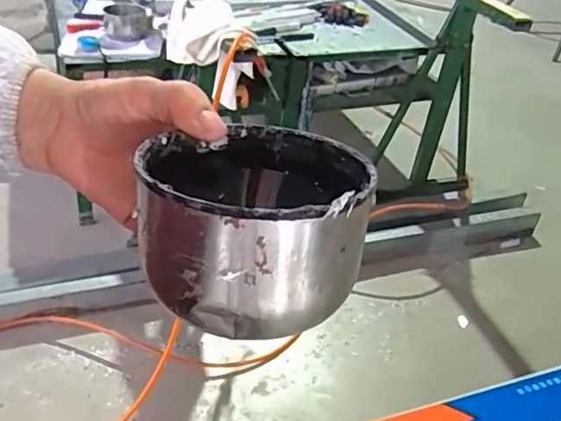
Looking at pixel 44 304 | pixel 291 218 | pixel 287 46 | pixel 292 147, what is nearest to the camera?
pixel 291 218

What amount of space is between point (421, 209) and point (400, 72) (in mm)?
649

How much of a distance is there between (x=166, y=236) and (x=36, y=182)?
213.2 centimetres

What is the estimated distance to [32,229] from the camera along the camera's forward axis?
211.9 centimetres

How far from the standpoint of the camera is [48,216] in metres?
2.135

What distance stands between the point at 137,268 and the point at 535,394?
5.538 ft

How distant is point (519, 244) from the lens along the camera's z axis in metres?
2.448

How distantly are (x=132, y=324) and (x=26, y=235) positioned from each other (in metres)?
0.681

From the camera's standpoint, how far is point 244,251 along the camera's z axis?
20.8cm

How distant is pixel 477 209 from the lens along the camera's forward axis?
2365mm

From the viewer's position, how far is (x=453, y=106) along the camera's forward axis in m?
2.546

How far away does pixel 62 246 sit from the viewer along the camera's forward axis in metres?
2.124

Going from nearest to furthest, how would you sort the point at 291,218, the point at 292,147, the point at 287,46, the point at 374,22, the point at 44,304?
the point at 291,218
the point at 292,147
the point at 44,304
the point at 287,46
the point at 374,22

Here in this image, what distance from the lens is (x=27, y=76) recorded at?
321 millimetres

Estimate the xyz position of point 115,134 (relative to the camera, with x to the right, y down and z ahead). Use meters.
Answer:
(-0.088, -0.040, 0.302)

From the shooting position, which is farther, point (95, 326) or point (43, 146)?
point (95, 326)

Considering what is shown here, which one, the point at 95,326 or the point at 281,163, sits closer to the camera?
the point at 281,163

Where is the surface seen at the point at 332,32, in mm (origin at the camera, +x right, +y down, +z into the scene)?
(208, -709, 2305)

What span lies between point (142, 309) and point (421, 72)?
1.508 metres

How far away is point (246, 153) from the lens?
0.958ft

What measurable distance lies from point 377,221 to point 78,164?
1887mm

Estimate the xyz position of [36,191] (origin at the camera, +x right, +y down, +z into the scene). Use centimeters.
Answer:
(-93.2, -7.4, 214.6)

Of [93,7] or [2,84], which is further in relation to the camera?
[93,7]
